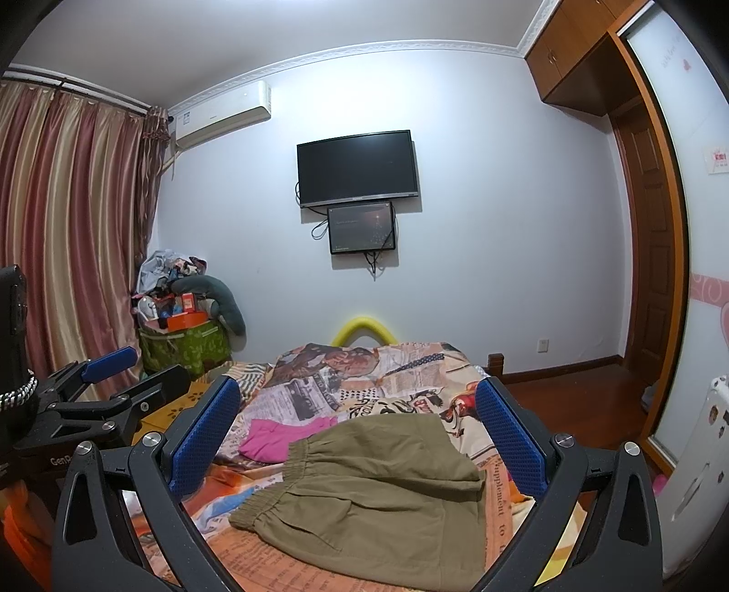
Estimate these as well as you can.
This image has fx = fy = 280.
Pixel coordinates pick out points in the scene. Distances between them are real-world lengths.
Query: How far does the spot at pixel (149, 229) sit from the spot at pixel (328, 76)?
Result: 6.1 ft.
Query: How far is it from the spot at pixel (482, 503) over to the spot at pixel (479, 106)?
Result: 6.8 ft.
Query: Would you say the spot at pixel (482, 503) or the spot at pixel (479, 106) is farther from the camera?
Result: The spot at pixel (479, 106).
Query: Is the spot at pixel (218, 329) in excess of 10 ft from the lens? Answer yes or no.
Result: No.
Query: Give me the depth of the spot at pixel (494, 471).
Result: 1.4 ft.
Query: Estimate how far the spot at pixel (218, 329) lies from the spot at pixel (322, 262) in the physical scene.
Result: 2.9 ft.
